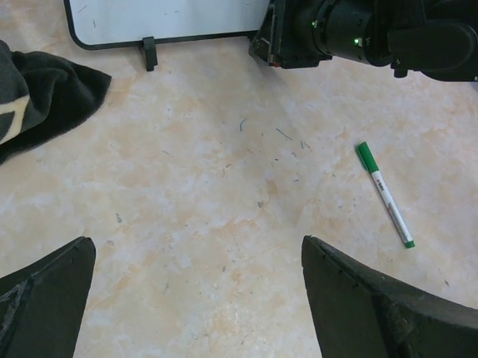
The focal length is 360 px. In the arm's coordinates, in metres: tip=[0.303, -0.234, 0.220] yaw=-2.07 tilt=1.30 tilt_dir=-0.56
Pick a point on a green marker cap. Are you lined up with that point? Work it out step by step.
Green marker cap: pixel (363, 150)
Going straight down, the gripper lands at: (150, 311)
Error right in the picture: about 0.259 m
Error up in the picture: about 0.203 m
Picture right, in the arm's axes = (cos(yaw), sin(yaw)) = (cos(-2.07), sin(-2.07)) = (-0.479, -0.878)
Picture up, in the arm's axes = (-sin(yaw), cos(yaw)) = (0.878, -0.479)
Move = error right * picture right + error up * picture up = 0.259 * (-0.479, -0.878) + 0.203 * (0.878, -0.479) = (0.054, -0.325) m
Goal = tip + move = (0.303, -0.234) + (0.054, -0.325) = (0.357, -0.559) m
Length of the move = sqrt(0.054^2 + (-0.325)^2) = 0.329 m
Lined up (within 0.02 m)? 0.329 >= 0.02, so no
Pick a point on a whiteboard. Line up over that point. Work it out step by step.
Whiteboard: pixel (108, 22)
Going straight down, the gripper lands at: (150, 311)
Error right in the picture: about -0.066 m
Error up in the picture: about 0.289 m
Picture right, in the arm's axes = (cos(yaw), sin(yaw)) = (cos(-2.07), sin(-2.07)) = (-0.479, -0.878)
Picture up, in the arm's axes = (-sin(yaw), cos(yaw)) = (0.878, -0.479)
Move = error right * picture right + error up * picture up = -0.066 * (-0.479, -0.878) + 0.289 * (0.878, -0.479) = (0.285, -0.080) m
Goal = tip + move = (0.303, -0.234) + (0.285, -0.080) = (0.588, -0.314) m
Length of the move = sqrt(0.285^2 + (-0.080)^2) = 0.296 m
Already lined up (within 0.02 m)? 0.296 >= 0.02, so no
